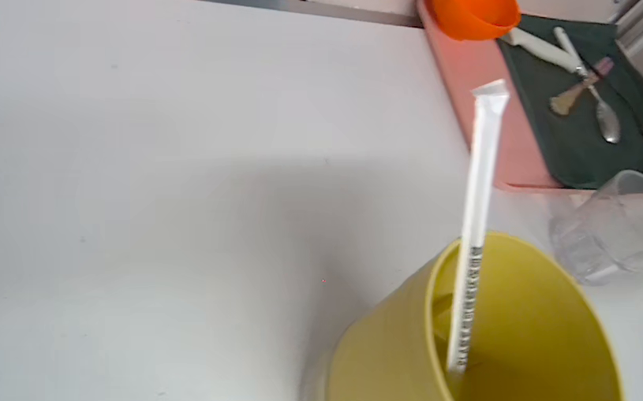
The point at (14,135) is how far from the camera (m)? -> 0.363 meters.
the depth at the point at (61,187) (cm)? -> 35.9 centimeters.
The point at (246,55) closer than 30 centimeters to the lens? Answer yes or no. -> No.
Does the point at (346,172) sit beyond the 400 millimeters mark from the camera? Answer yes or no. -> Yes.
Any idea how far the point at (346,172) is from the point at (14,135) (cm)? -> 25.7 centimeters.
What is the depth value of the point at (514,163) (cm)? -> 57.3 centimeters.
